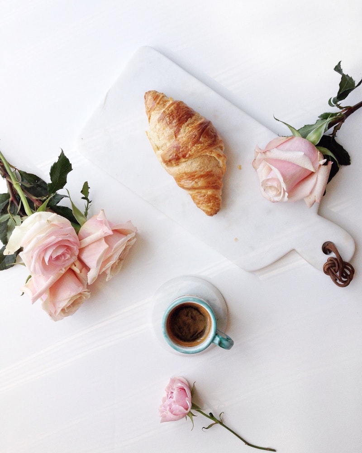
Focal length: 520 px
Side to side, the width of the teal glazed cup @ (192, 326) is about 6cm.
The longest visible dimension of the croissant is 14cm.
The real width of the croissant is roughly 7cm.
The rose bloom cluster @ (69, 257) lies at roughly 54cm from the camera.
